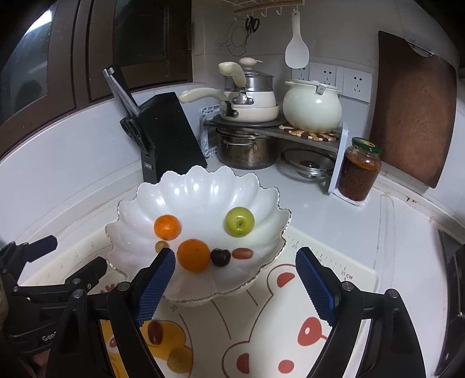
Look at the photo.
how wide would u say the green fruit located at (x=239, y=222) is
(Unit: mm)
50mm.
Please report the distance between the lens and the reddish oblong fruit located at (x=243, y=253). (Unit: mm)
254mm.
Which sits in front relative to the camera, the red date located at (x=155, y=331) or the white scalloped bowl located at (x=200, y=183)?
The red date.
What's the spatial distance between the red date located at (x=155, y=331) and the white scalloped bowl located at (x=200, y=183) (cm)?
28.7cm.
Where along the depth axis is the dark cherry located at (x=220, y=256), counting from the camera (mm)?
242mm.
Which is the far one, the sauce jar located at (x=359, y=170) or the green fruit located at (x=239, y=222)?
The sauce jar.
